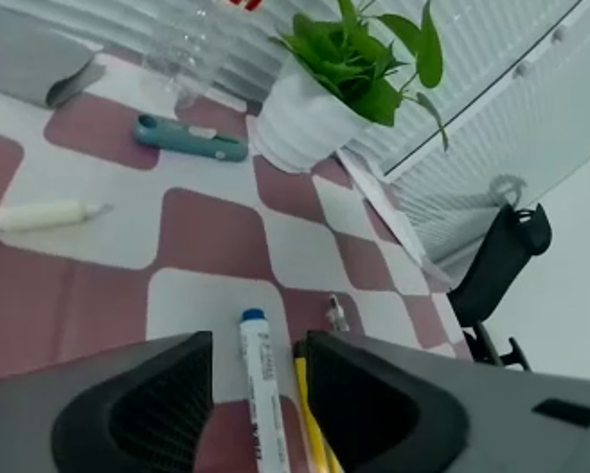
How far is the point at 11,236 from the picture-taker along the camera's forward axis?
0.094m

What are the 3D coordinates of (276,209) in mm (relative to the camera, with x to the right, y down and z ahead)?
(-17, -24, 244)

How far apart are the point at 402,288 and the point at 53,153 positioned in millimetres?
358

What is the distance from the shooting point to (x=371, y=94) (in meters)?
0.200

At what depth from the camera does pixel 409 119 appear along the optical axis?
47.8cm

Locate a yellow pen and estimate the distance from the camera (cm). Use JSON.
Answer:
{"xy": [317, 443], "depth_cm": 14.8}

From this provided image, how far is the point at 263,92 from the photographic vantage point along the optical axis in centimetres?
34.6

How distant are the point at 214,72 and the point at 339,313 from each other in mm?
235

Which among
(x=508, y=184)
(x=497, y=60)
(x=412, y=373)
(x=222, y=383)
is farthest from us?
(x=508, y=184)

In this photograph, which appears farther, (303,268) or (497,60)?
(497,60)

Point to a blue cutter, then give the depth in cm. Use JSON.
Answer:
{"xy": [189, 139], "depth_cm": 19.7}

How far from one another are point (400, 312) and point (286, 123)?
0.230m

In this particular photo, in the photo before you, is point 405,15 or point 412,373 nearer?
point 412,373

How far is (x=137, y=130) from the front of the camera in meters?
0.168

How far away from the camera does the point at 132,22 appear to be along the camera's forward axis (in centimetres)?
20.9

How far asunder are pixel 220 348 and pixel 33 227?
12.2cm

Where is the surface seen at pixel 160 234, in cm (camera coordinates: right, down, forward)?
(-8.3, 0.0, 15.7)

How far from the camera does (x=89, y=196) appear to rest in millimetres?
133

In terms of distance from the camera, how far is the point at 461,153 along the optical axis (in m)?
0.623
